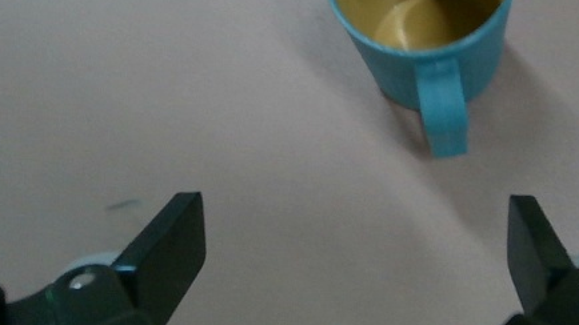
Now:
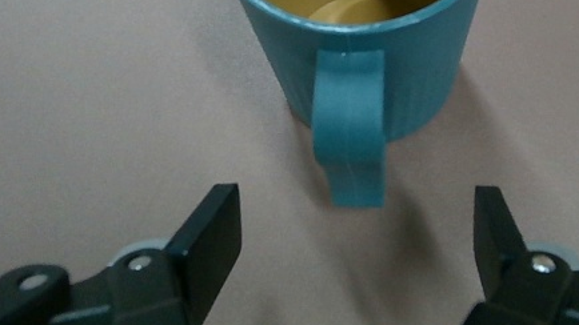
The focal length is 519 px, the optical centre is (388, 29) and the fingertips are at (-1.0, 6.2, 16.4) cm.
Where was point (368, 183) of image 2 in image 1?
[458, 141]
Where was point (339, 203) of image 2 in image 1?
[437, 154]
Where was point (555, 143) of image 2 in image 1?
out of view
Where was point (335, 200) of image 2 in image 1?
[434, 153]
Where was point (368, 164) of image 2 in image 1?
[459, 131]
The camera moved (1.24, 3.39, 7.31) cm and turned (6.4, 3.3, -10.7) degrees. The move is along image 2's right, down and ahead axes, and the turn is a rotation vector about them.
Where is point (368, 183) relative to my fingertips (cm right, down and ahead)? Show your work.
Same point in image 1: (458, 141)
Lens distortion: small
Without the rotation = (458, 141) rotated by (-6.4, -3.3, 10.7) degrees = (402, 211)
Disparity in x = 402 - 368 = 34 px
Pixels from centre = 402 - 388 = 14 px
Depth = (focal length × move right - pixels from centre × move ahead) / disparity = (519 × 1.24 - 14 × 7.31) / 34 = (643.56 - 102.34) / 34 = 541.22 / 34 = 15.9 cm
Right of the camera = (x - centre x) × depth / focal length = (368 - 388) × 15.9 / 519 = -0.6 cm
Down from the camera = (y - centre y) × depth / focal length = (183 - 29) × 15.9 / 519 = 4.7 cm
From the fingertips = (right, down, depth) - fingertips = (-0.6, 4.7, 15.9) - (-1.0, 6.2, 16.4) = (0.4, -1.5, -0.5) cm
Would closing now pinch that exact spot? maybe
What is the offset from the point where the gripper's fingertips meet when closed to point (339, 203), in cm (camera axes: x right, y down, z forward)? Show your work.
Same point in image 1: (437, 154)
Lens distortion: small
Without the rotation = (437, 154) rotated by (-6.4, -3.3, 10.7) degrees = (378, 221)
Disparity in x = 378 - 339 = 39 px
Pixels from centre = 378 - 388 = -10 px
Depth = (focal length × move right - pixels from centre × move ahead) / disparity = (519 × 1.24 - (-10) × 7.31) / 39 = (643.56 - (-73.1)) / 39 = 716.66 / 39 = 18.4 cm
Right of the camera = (x - centre x) × depth / focal length = (339 - 388) × 18.4 / 519 = -1.7 cm
Down from the camera = (y - centre y) × depth / focal length = (203 - 29) × 18.4 / 519 = 6.2 cm
From the fingertips = (right, down, depth) - fingertips = (-1.7, 6.2, 18.4) - (-1.0, 6.2, 16.4) = (-0.7, 0.0, 2.0) cm
Would closing now pinch that exact spot? no
